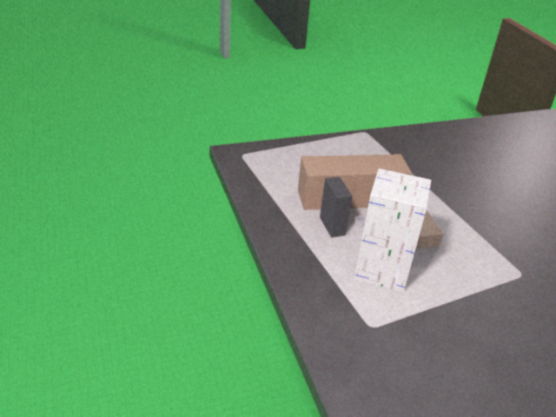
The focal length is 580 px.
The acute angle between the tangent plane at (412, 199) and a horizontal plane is 1°.
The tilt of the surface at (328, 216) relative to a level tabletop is 90°.
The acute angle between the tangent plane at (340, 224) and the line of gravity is 0°.
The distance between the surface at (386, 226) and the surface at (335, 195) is 12.8 centimeters.
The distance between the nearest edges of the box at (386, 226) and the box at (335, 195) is 4.3 centimeters.
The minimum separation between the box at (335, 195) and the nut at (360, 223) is 2.5 centimeters.
